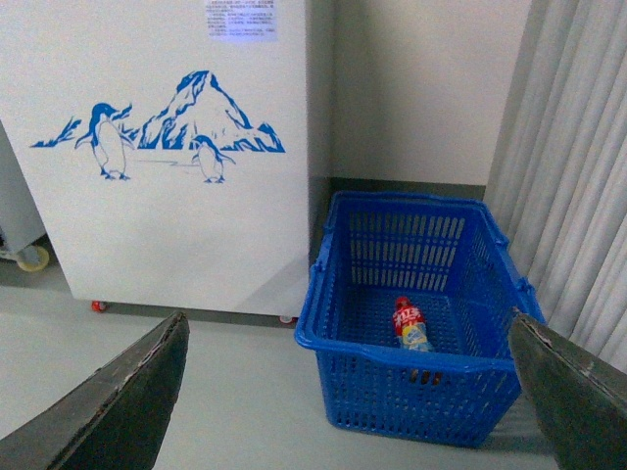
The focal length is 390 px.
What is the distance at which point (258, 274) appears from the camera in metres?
0.738

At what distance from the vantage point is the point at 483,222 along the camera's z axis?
74.2cm

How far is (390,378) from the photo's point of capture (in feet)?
1.836

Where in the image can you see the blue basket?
(391, 349)

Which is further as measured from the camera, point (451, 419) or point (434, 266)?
point (434, 266)

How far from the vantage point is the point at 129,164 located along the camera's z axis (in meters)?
0.636

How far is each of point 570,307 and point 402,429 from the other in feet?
1.162

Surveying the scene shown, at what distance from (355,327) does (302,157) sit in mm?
410

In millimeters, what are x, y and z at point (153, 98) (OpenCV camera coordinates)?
(-238, -210, 575)

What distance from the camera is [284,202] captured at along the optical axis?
0.654 m

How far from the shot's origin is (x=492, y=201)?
0.998 metres

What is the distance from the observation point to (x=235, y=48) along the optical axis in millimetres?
532

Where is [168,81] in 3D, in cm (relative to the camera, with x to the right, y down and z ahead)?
(-21.1, -22.9, 56.1)

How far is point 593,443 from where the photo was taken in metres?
0.074

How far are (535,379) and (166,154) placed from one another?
0.629 meters

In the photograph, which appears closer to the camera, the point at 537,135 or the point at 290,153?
the point at 290,153

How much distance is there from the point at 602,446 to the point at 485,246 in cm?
69.0

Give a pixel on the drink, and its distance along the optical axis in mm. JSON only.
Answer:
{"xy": [411, 324], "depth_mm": 773}
